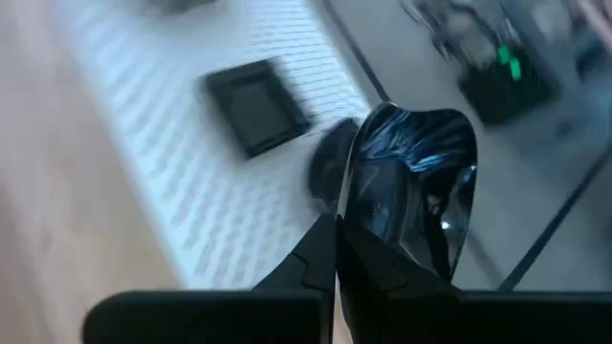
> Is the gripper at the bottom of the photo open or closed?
Closed or nearly closed
> What distance is there between the glossy leaf-shaped mini plate at (413, 186) and point (429, 180) in cm? Roughly is fine. Digits only.
1
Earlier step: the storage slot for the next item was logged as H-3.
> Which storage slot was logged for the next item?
Slot H-3
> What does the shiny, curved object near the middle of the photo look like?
It looks like a small, glossy, leaf-shaped dish.
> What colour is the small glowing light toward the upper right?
The small glowing light is green.
